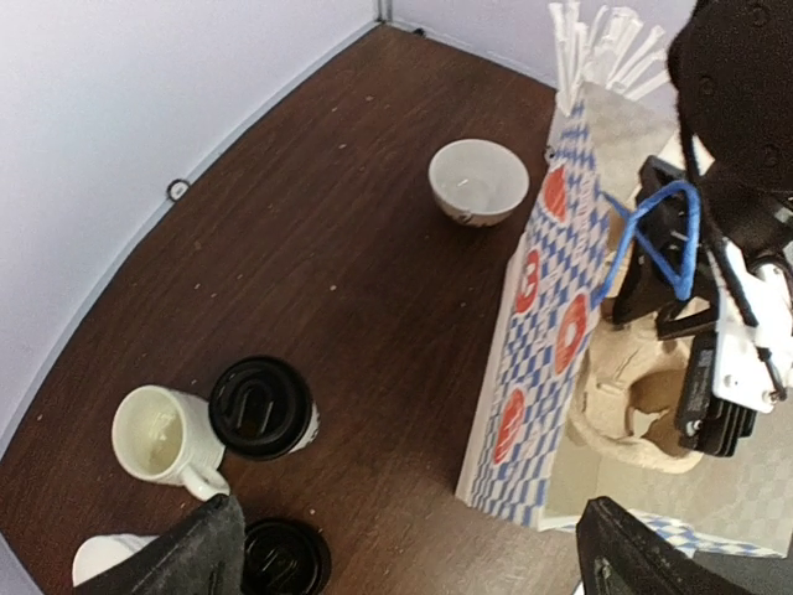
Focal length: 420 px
As seen in the photo, from the mug at (166, 443) the gripper is off to the right.
Horizontally, the black lid at (260, 402) falls on this side of the gripper in the photo: left
